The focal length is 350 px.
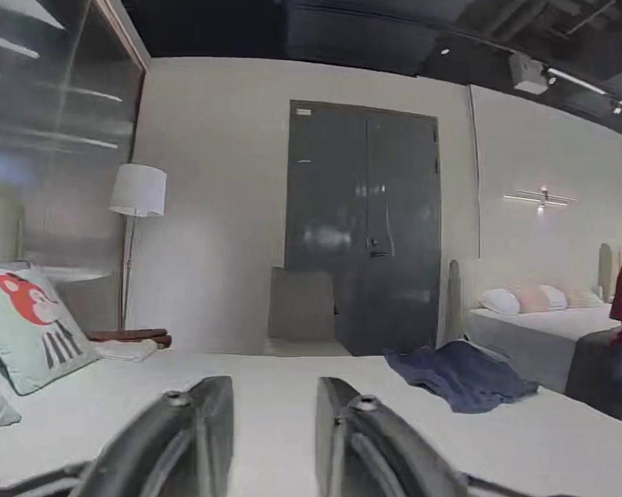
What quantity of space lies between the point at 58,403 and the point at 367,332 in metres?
2.630

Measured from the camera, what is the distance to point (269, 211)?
2.890 metres

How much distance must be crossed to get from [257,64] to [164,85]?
2.898 feet

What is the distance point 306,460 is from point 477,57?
417.3 cm

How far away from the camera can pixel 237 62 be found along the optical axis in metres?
2.909

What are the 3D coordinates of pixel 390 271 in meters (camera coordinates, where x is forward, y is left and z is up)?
(3.055, -0.703, -0.202)

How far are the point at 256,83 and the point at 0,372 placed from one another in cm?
294.9

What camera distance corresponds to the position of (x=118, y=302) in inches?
97.60

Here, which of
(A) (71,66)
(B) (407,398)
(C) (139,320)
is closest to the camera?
(B) (407,398)

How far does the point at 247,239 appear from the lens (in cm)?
284.1

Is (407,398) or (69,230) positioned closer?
(407,398)

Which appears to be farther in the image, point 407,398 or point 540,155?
point 540,155

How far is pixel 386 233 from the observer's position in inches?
120.42

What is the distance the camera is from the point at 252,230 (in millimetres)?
2853

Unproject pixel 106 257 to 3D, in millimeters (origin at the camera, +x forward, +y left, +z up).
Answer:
(2314, 1514, -71)

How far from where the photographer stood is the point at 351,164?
3.030 m

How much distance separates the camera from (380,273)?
9.969 ft

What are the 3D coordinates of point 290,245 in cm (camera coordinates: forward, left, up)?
(290.7, 16.8, 2.5)

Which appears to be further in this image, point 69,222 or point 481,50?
point 481,50

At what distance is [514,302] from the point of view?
2.578m

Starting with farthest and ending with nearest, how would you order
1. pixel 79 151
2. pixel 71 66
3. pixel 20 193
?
pixel 79 151 > pixel 71 66 > pixel 20 193

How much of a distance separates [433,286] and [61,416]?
3037 mm

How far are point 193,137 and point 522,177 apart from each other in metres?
3.315
